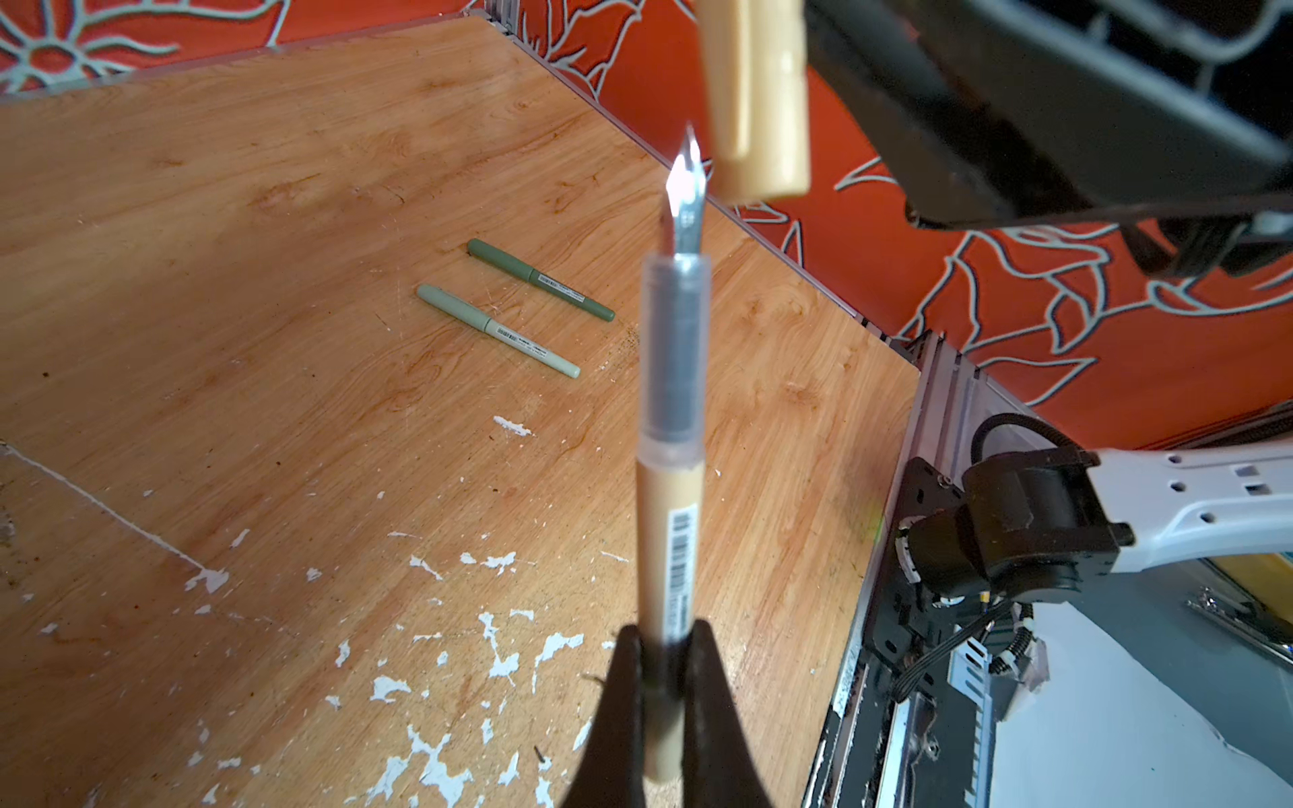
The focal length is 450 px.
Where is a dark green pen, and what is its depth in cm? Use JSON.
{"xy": [478, 248], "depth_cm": 39.7}
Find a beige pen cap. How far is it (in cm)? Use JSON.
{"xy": [751, 31], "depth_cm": 5.2}
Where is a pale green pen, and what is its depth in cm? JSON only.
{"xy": [460, 310], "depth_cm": 36.1}
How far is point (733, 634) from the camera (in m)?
0.320
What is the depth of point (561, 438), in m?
0.347
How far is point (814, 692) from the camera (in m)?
0.320
